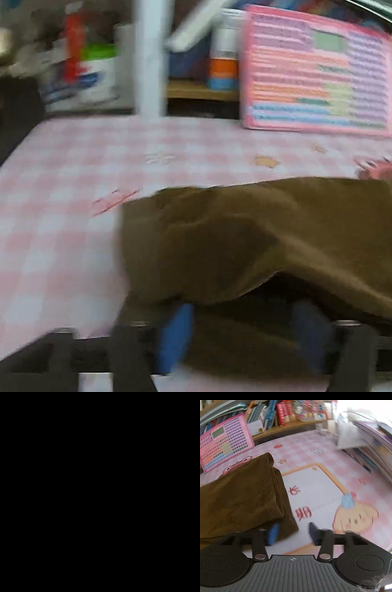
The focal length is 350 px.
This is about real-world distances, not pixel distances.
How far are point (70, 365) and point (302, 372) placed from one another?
17.1 cm

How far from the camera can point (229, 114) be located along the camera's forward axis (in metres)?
0.616

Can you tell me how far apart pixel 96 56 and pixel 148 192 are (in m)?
0.336

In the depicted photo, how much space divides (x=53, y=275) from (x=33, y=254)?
0.036 m

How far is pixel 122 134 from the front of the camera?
50.6 centimetres

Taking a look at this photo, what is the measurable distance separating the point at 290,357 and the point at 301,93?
17.96 inches

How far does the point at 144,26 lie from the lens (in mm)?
486

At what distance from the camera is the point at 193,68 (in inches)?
23.96

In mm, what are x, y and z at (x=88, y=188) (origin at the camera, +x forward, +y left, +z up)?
(385, 124, 10)

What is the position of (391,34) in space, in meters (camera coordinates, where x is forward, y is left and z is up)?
(0.580, -0.388, 0.347)

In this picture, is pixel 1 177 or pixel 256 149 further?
pixel 256 149

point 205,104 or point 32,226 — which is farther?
point 205,104

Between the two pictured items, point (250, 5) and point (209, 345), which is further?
point (250, 5)

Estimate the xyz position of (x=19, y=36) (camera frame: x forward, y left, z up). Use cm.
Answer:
(64.5, 40.3, 35.8)

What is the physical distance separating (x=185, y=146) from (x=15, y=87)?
1.051 feet

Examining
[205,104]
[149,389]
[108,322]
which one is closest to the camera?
[149,389]

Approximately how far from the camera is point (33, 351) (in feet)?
0.268

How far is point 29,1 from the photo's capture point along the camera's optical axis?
68.2cm

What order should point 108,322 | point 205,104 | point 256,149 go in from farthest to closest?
point 205,104 → point 256,149 → point 108,322

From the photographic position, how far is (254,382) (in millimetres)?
197

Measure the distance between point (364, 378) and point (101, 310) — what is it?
8.64 inches

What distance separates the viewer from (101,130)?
516 millimetres

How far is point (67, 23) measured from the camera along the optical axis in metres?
0.499
